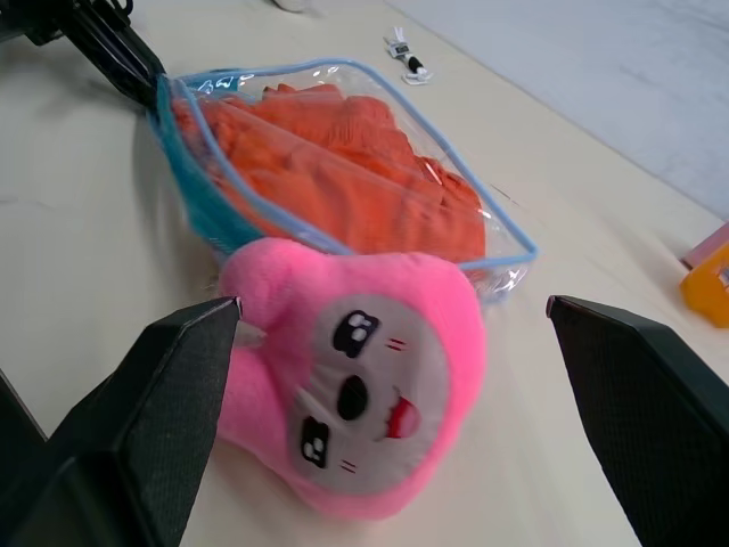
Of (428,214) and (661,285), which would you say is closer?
(428,214)

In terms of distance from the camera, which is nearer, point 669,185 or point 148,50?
point 148,50

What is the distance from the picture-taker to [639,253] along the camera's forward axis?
439 mm

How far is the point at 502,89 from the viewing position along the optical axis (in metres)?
0.69

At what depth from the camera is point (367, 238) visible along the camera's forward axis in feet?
0.80

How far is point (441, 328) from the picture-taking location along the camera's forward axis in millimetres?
139

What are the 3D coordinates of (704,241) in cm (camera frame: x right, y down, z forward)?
(38.2, -3.3, 49.3)

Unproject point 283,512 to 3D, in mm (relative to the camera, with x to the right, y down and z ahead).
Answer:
(-26, 83, 155)

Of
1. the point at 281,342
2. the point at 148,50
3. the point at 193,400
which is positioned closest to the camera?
the point at 193,400

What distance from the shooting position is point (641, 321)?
0.07 m

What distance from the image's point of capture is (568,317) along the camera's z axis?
3.72 inches

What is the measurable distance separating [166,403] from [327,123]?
0.28 m

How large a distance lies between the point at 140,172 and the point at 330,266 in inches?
7.07

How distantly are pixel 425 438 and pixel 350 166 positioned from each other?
0.19m

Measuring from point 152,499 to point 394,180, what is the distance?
10.09 inches

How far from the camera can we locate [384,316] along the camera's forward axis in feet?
0.46

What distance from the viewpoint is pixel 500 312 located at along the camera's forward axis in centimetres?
27.6

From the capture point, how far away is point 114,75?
296 millimetres

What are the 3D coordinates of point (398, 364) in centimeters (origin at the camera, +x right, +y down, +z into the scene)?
(1.2, 2.8, 13.8)

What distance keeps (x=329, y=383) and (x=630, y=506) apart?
0.09 metres

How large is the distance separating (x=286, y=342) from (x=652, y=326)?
103 millimetres

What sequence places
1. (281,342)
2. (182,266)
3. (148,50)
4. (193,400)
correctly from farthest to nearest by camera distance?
(148,50) → (182,266) → (281,342) → (193,400)
